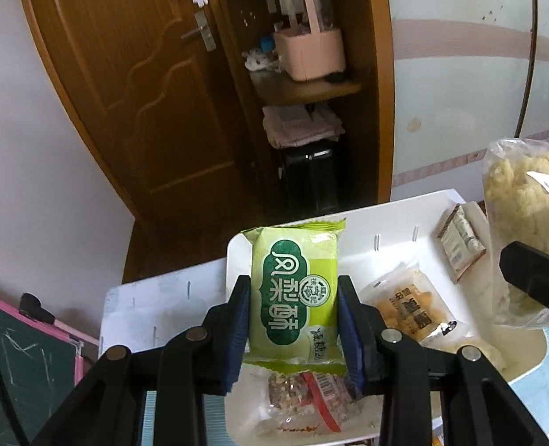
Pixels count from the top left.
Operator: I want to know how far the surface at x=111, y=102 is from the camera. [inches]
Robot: Its depth is about 41.5 in.
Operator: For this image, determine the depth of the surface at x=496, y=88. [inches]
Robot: Close to 25.5 in.
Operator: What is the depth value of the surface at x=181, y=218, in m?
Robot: 1.537 m.
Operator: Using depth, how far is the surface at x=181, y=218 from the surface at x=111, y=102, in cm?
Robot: Looks like 77.6 cm.
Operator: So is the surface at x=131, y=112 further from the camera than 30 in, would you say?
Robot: yes
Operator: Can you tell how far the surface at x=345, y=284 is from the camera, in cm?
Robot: I'd say 11.0 cm.
